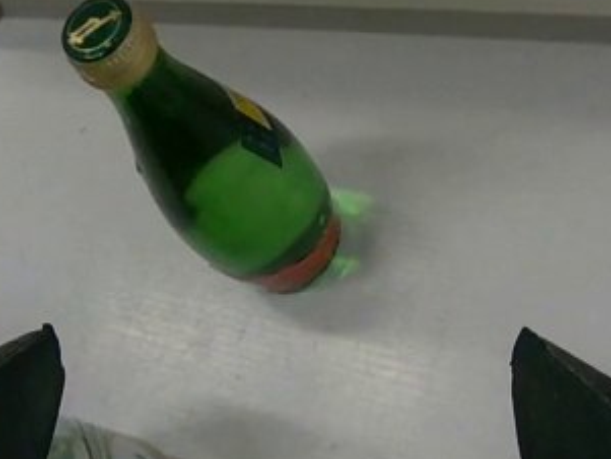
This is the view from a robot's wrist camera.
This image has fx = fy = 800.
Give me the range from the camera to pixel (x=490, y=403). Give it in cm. 35.3
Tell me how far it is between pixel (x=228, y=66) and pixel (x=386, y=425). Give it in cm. 22.7
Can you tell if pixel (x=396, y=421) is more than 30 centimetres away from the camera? yep
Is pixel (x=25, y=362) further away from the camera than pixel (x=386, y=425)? nope
